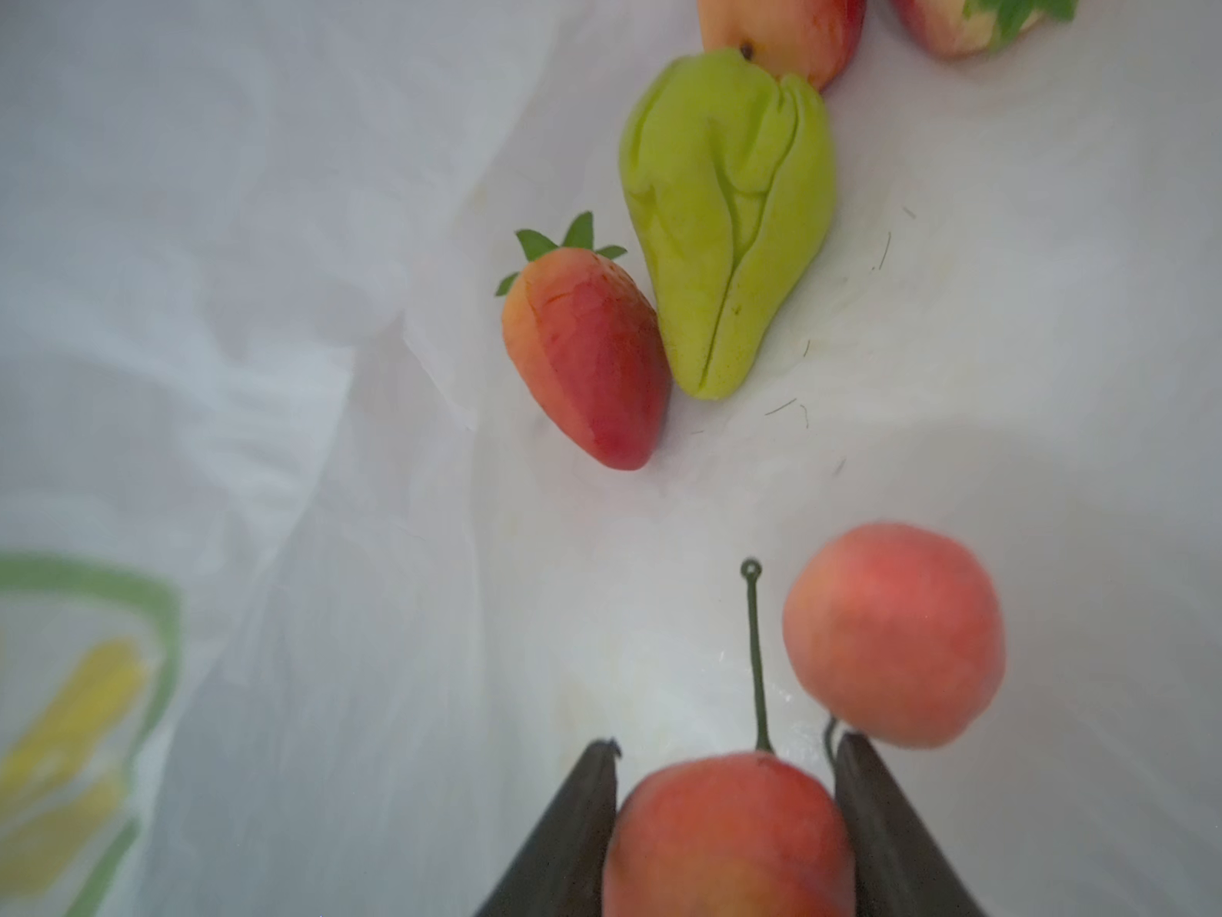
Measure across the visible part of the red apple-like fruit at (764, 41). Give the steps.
True span: about 5.2 cm
Opposite edges: (702, 41), (858, 41)
Span in the image = 858 - 702 = 156 px
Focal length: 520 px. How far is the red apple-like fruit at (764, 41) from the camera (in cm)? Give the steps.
Depth = focal length * true span / span in the image = 520 * 5.2 / 156 = 17.3 cm
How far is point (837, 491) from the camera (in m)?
0.152
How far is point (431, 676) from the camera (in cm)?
23.0
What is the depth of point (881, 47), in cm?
17.7
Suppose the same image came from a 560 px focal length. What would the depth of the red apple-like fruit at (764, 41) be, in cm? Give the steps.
Depth = focal length * true span / span in the image = 560 * 5.2 / 156 = 18.7 cm
